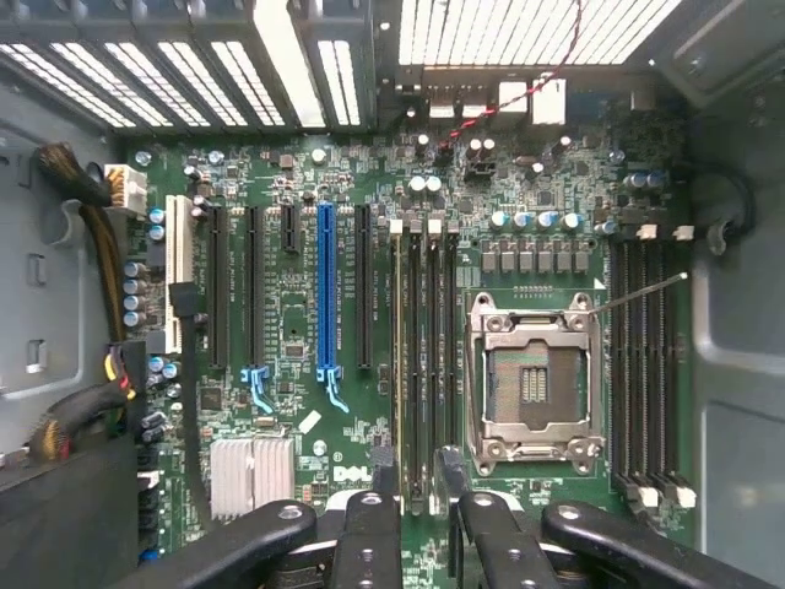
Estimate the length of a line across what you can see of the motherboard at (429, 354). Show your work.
Physical size ~ 30.8 cm
Edges: (150, 374), (688, 336)
Apparent size = sqrt((688 - 150)**2 + (374 - 336)**2) = 539 px
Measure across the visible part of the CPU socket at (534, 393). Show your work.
Physical size ~ 8.4 cm
Edges: (534, 311), (534, 460)
Apparent size = 460 - 311 = 149 px
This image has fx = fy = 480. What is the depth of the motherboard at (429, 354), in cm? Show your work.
Depth = focal length * physical size / apparent size = 480 * 30.8 / 539 = 27.4 cm
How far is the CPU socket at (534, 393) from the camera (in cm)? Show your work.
Depth = focal length * physical size / apparent size = 480 * 8.4 / 149 = 27.1 cm
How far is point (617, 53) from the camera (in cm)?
23.2
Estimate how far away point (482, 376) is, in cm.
27.3
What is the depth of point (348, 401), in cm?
27.4
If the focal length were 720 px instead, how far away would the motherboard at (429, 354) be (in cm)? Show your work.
Depth = focal length * physical size / apparent size = 720 * 30.8 / 539 = 41.1 cm
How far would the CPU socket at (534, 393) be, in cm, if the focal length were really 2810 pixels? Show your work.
Depth = focal length * physical size / apparent size = 2810 * 8.4 / 149 = 158.4 cm
